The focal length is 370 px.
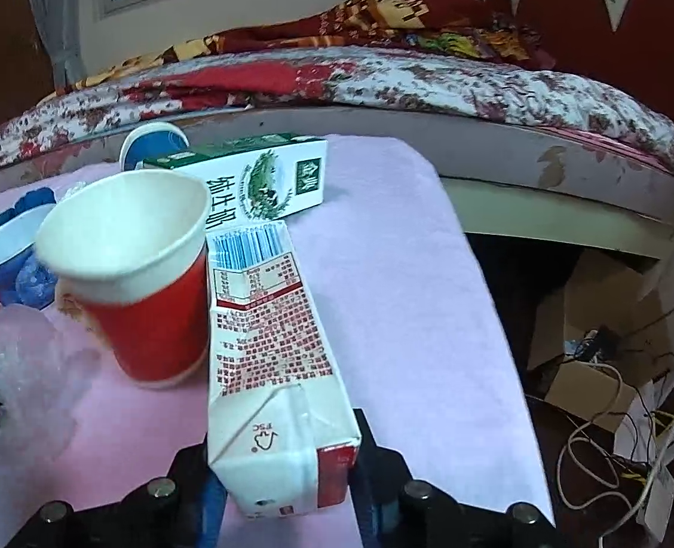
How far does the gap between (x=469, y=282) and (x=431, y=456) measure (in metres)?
0.116

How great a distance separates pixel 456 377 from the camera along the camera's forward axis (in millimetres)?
157

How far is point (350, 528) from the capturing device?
4.11 inches

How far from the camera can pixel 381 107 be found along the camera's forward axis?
1.523ft

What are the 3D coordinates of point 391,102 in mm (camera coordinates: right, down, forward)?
(78, -231, 453)

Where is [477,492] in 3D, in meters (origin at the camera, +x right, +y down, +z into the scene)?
(0.056, 0.079, 0.113)

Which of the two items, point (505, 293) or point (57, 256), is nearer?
point (57, 256)

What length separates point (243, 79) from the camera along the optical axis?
457 millimetres

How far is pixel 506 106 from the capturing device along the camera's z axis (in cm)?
45.8

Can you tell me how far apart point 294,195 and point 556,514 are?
644 millimetres

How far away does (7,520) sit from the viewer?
83mm

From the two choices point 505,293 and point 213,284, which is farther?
point 505,293

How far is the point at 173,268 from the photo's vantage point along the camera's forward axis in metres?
0.109

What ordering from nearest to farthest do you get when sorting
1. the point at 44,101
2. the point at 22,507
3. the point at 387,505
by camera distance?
1. the point at 387,505
2. the point at 22,507
3. the point at 44,101

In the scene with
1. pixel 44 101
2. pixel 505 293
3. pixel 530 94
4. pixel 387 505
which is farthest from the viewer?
pixel 44 101

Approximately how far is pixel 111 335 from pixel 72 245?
0.131ft

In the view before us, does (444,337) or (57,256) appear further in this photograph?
(444,337)

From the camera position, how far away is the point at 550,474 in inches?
19.94

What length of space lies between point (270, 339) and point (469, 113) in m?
0.478

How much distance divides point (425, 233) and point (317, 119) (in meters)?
0.292

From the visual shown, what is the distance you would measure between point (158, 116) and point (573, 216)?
2.318ft

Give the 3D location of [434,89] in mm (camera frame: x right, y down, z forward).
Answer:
(141, -259, 457)

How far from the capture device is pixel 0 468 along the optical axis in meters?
0.103
